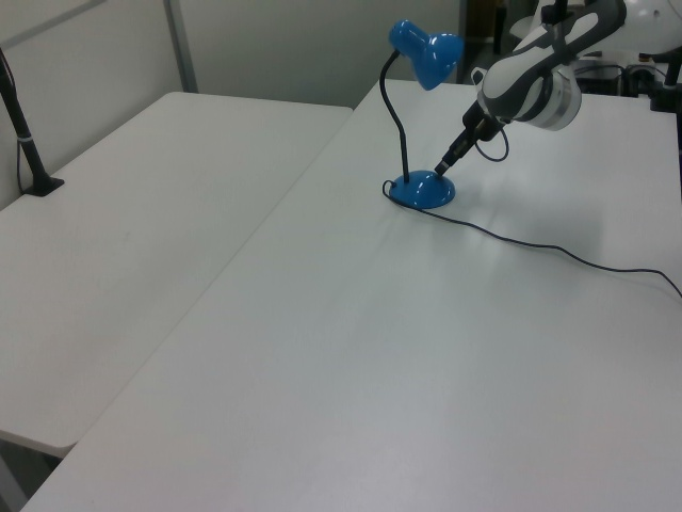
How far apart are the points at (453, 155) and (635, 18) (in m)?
0.42
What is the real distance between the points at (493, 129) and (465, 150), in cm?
8.0
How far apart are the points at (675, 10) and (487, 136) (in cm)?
41.1
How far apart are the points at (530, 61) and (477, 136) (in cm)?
24.3
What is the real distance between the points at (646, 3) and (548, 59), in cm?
14.9
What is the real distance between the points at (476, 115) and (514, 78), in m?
0.20
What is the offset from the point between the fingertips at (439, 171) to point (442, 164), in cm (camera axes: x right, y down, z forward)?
0.3, -1.0, -2.6
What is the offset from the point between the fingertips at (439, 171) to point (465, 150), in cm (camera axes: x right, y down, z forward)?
4.1, -3.2, -6.9
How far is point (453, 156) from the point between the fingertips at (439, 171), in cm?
9.6
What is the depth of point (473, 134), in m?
1.26
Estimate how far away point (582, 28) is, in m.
0.96
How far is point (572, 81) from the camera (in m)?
1.11
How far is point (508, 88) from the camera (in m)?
1.05
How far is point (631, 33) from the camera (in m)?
0.94
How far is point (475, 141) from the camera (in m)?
1.31
